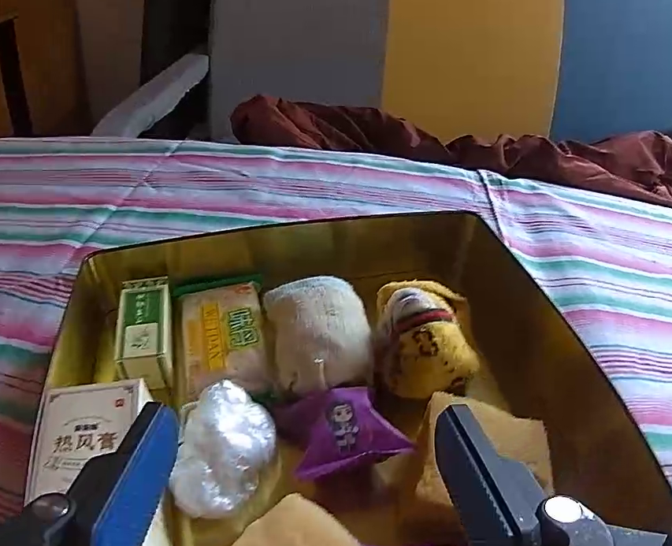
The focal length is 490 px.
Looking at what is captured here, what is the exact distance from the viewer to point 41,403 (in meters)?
0.19

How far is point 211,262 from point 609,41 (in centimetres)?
100.4

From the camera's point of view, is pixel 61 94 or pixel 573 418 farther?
pixel 61 94

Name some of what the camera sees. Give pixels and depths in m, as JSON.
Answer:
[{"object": "twin cracker packet", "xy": [225, 333], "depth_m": 0.275}, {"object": "yellow plush toy", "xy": [422, 337], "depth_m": 0.248}]

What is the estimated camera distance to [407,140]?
1.898ft

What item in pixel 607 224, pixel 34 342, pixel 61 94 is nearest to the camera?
pixel 34 342

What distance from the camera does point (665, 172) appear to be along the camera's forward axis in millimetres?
634

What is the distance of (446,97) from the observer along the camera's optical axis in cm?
94.1

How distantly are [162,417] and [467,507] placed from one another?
7.1 cm

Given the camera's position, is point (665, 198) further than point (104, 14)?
No

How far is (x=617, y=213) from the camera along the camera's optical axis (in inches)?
18.57

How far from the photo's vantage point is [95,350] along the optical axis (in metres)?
0.27

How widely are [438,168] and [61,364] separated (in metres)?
0.41

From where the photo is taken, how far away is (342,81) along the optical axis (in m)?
0.95

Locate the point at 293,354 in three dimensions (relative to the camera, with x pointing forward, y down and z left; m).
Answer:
(0.250, 0.042, 0.022)

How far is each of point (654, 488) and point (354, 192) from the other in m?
0.35

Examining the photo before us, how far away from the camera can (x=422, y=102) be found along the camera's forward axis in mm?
951

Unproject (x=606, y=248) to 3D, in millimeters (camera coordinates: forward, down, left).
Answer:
(410, -24, -258)
